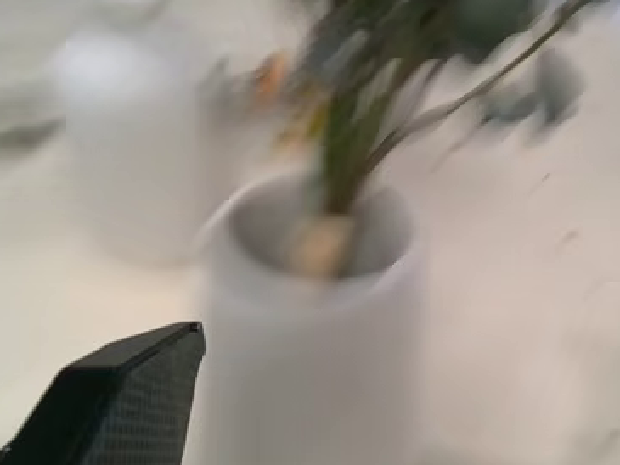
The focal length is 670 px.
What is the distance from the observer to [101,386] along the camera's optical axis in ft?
0.242

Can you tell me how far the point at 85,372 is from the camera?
77 mm

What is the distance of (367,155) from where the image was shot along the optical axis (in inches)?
7.21

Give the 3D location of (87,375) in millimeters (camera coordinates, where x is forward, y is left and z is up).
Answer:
(76, 24, -16)

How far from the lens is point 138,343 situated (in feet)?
0.291

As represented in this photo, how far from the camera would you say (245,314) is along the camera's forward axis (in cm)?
17.5

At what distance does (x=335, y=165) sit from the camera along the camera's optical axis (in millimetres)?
185

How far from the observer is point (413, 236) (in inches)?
6.93

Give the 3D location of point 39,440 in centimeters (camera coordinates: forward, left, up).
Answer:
(6.7, 2.6, -2.0)

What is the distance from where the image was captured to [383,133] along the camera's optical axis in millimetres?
179

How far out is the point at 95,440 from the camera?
2.66 inches
